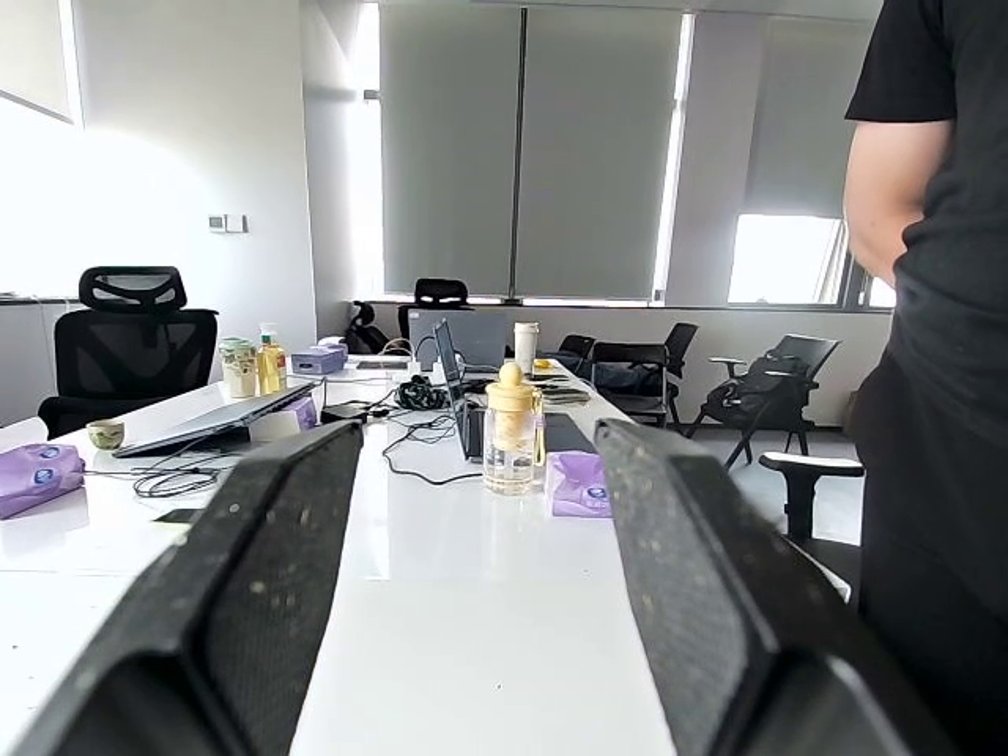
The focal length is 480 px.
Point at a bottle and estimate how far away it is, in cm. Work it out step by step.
Location: (507, 429)
Edge pixels: (515, 359), (515, 495)
Size in pixels = 495 - 359 = 136 px
Actual size: about 19.1 cm
Depth = focal length * actual size / size in pixels = 480 * 19.1 / 136 = 67.4 cm
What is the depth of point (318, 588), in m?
0.080
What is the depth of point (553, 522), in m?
0.602
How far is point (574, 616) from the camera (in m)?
0.429
